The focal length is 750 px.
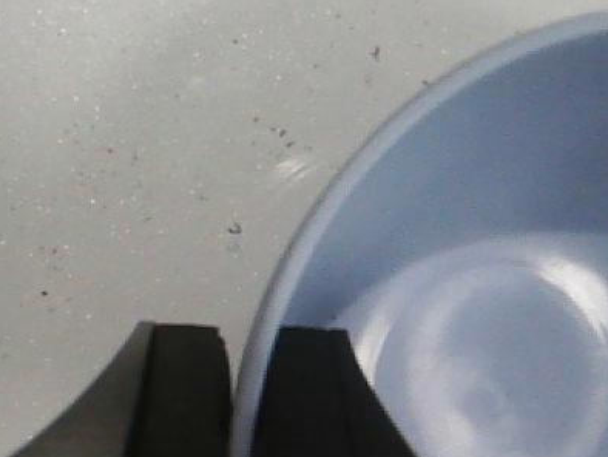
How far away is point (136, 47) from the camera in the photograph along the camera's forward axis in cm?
15.9

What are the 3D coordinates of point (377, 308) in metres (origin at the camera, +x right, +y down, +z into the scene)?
(0.015, 0.017, 0.160)

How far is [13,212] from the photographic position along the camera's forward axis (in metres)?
0.153

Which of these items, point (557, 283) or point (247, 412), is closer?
point (247, 412)

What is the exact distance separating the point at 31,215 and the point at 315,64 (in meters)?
0.069

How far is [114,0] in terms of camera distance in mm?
158

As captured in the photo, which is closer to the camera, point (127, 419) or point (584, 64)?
point (127, 419)

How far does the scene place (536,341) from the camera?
168 millimetres

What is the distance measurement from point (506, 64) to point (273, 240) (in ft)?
0.214

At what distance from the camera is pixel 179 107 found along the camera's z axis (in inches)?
6.31

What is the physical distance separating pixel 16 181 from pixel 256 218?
0.051 meters

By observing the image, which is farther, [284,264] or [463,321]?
[463,321]

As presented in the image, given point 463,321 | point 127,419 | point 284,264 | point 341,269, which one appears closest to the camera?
point 127,419

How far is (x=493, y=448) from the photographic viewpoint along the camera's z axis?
166mm

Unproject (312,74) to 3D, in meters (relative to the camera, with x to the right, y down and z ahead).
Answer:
(0.002, -0.034, 0.166)

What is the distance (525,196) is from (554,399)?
46mm

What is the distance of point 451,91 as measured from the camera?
11.6 centimetres

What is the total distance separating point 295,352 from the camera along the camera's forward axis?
0.108m

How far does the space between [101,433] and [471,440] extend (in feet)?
0.341

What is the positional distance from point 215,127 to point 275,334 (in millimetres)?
66

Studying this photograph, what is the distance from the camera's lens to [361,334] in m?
0.160

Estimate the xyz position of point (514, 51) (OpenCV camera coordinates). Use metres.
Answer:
(0.032, -0.027, 0.118)

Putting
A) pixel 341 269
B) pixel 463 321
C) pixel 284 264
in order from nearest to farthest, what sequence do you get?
1. pixel 284 264
2. pixel 341 269
3. pixel 463 321
